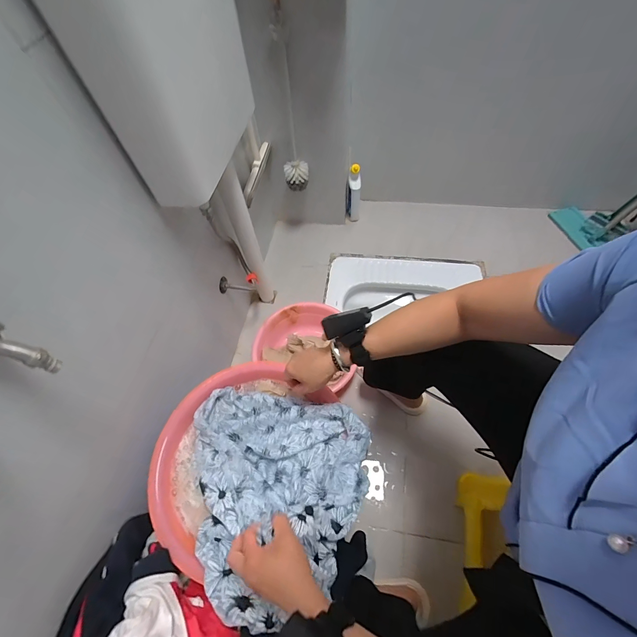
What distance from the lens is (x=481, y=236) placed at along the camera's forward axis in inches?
50.37

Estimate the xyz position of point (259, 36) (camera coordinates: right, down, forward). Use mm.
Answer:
(-144, -693, 775)

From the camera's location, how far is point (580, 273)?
0.854ft

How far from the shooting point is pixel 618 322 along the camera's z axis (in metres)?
0.219

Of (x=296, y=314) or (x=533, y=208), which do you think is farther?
(x=533, y=208)

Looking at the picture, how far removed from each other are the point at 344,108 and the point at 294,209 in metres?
0.404

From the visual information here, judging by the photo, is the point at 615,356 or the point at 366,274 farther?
the point at 366,274

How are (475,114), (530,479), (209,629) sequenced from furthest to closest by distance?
(475,114) → (209,629) → (530,479)

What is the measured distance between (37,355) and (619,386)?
0.518 m

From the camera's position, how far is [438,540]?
712mm

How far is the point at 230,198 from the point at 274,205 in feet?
1.693

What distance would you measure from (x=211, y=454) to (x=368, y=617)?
0.401 m

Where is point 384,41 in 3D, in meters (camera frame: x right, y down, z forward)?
(0.170, -0.710, 0.807)

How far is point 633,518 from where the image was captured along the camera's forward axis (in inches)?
7.64

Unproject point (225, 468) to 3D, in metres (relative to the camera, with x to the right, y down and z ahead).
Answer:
(-0.156, 0.253, 0.531)

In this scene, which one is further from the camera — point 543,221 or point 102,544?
point 543,221

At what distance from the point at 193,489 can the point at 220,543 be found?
0.115 m

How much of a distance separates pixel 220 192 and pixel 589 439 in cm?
79.1

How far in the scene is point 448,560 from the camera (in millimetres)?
686

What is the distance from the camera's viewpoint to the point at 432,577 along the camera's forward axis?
0.664 meters

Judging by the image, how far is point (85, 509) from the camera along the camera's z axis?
1.785 feet

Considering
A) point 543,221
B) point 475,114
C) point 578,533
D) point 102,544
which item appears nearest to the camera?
point 578,533

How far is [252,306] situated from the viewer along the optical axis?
1069 millimetres
